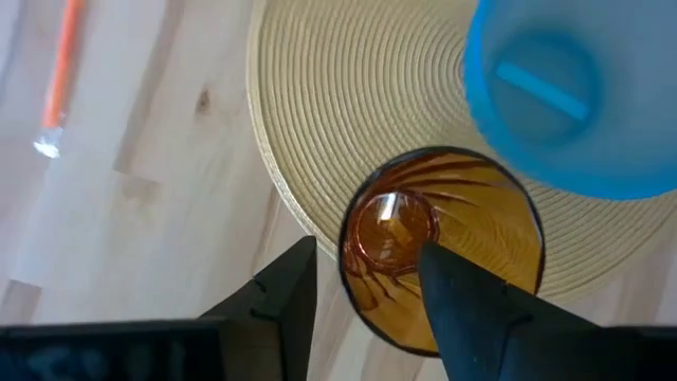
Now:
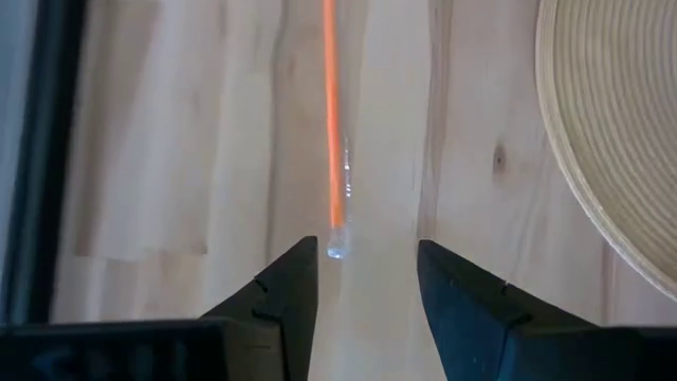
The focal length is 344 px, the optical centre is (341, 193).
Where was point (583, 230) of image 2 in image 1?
[259, 175]
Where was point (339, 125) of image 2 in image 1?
[73, 45]
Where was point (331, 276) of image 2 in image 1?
[38, 171]
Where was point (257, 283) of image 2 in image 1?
on the gripper
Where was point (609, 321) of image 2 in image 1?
[264, 253]
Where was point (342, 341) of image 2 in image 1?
[35, 227]
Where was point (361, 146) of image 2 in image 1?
[89, 67]
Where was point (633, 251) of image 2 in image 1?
[291, 199]
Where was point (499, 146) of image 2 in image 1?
[205, 91]
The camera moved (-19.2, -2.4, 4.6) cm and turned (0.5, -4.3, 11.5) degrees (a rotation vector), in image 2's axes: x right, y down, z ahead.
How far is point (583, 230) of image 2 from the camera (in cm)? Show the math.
Match in image 1: (259, 175)
Lens distortion: small
Without the rotation = (259, 175) rotated by (-0.5, 4.3, -11.5) degrees = (284, 192)
Parallax in x = 284 - 583 = -299 px
Pixels from centre = 284 - 341 = -57 px
Depth = (focal length * move right - pixels from centre * move ahead) / parallax = (344 * (-19.2) - (-57) * 4.6) / (-299) = (-6604.8 - (-262.2)) / (-299) = -6342.6 / (-299) = 21.2 cm
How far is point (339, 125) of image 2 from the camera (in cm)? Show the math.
Match in image 1: (73, 45)
Lens distortion: small
Without the rotation = (73, 45) rotated by (-0.5, 4.3, -11.5) degrees = (91, 107)
Parallax in x = 91 - 339 = -248 px
Pixels from centre = 91 - 341 = -250 px
Depth = (focal length * move right - pixels from centre * move ahead) / parallax = (344 * (-19.2) - (-250) * 4.6) / (-248) = (-6604.8 - (-1150)) / (-248) = -5454.8 / (-248) = 22.0 cm
